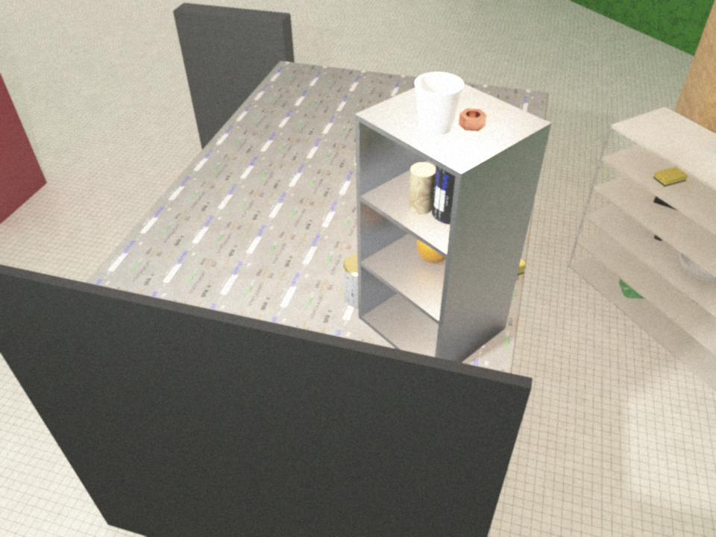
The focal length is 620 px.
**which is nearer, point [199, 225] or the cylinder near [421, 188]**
The cylinder near [421, 188].

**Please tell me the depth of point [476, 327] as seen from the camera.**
1.27 meters.

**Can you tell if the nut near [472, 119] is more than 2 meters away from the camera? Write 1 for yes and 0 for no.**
0

